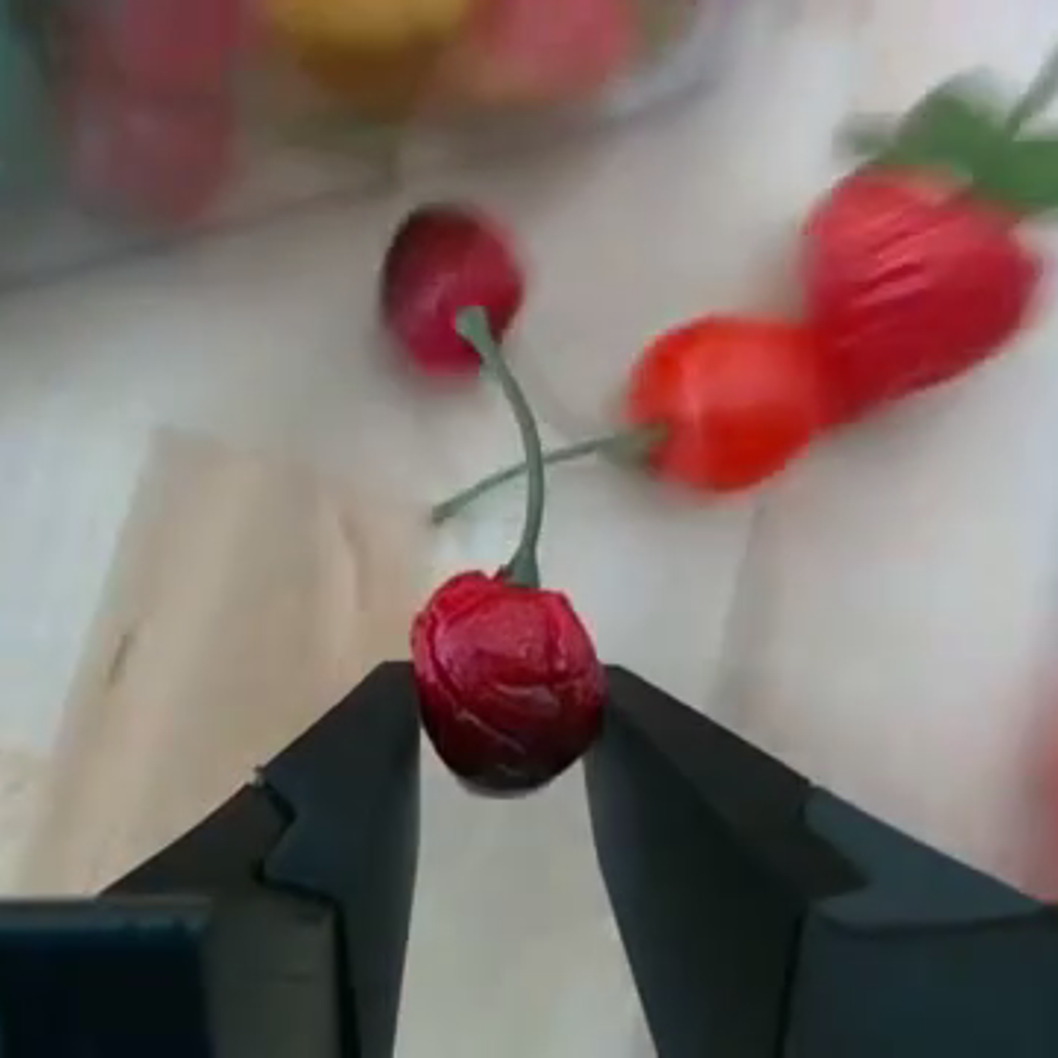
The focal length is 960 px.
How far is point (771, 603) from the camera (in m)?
0.137
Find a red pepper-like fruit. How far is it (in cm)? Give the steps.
Position in the image: (451, 265)
Endpoints: (454, 207), (454, 377)
Size in pixels = 377 - 207 = 170 px
True size ~ 2.3 cm
Distance = focal length * true size / size in pixels = 960 * 2.3 / 170 = 13.0 cm
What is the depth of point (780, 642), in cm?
13.6
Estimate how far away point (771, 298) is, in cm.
14.2
